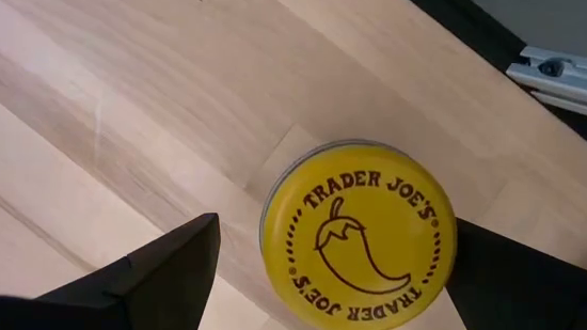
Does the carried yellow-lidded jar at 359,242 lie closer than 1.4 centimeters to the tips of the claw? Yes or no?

no

